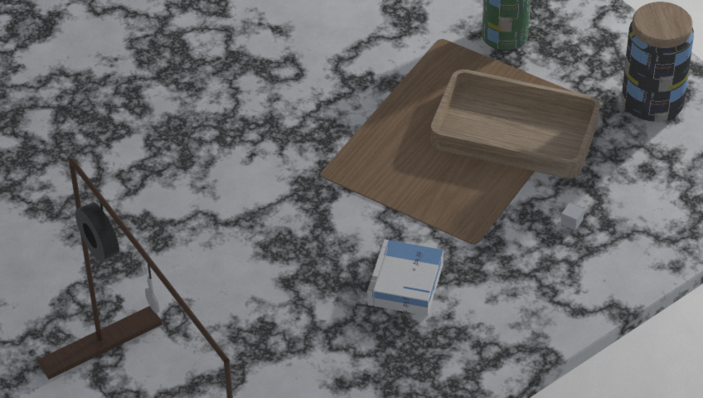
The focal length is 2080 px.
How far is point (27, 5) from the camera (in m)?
3.038
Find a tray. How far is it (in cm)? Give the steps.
Location: (516, 123)
Opposite edges: (438, 106), (591, 139)
Apparent size = √((591 − 438)² + (139 − 106)²) = 157 px
Actual size ≈ 21.3 cm
Depth = focal length × actual size ÷ apparent size = 2080 × 21.3 ÷ 157 = 282.2 cm
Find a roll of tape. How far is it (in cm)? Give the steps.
Location: (97, 231)
Opposite edges: (84, 205), (110, 258)
Apparent size = √((110 − 84)² + (258 − 205)²) = 59 px
Actual size ≈ 6.6 cm
Depth = focal length × actual size ÷ apparent size = 2080 × 6.6 ÷ 59 = 232.7 cm
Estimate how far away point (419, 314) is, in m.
2.623
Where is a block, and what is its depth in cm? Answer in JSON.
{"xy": [572, 216], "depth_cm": 270.5}
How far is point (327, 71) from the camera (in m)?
2.932
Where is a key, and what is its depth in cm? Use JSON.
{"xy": [151, 297], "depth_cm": 229.3}
